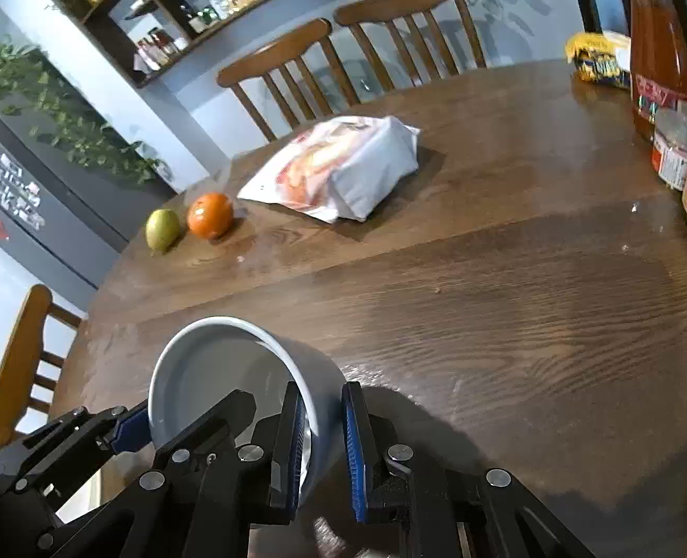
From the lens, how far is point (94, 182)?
991 millimetres

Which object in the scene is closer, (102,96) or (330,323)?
(330,323)

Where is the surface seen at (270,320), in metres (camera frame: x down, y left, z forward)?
(0.034, 0.060, 0.260)

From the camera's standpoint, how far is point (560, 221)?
19.5 centimetres

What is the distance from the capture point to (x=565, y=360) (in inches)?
5.70

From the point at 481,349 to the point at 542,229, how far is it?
102mm

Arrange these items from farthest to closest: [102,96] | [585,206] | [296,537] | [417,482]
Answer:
1. [102,96]
2. [585,206]
3. [296,537]
4. [417,482]

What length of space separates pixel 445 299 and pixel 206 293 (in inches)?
9.77

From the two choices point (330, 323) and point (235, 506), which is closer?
point (235, 506)

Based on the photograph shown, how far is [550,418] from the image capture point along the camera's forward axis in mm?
132

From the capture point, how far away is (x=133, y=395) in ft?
0.944

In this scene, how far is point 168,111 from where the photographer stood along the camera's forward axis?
1115mm

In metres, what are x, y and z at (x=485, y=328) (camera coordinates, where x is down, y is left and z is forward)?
(0.028, -0.086, 0.179)

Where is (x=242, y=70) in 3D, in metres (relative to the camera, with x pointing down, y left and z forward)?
(-0.725, 0.324, 0.902)

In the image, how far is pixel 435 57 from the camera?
874mm

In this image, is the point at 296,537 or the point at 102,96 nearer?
the point at 296,537

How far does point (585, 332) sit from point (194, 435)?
0.203m

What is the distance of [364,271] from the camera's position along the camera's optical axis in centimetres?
24.7

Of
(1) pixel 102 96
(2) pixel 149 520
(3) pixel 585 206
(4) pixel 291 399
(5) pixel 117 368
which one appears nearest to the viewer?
(2) pixel 149 520

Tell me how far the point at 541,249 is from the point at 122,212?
1445 mm

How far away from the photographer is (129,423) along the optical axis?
10.8 cm

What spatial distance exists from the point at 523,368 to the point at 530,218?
115 mm

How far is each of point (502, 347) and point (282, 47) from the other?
1077 millimetres
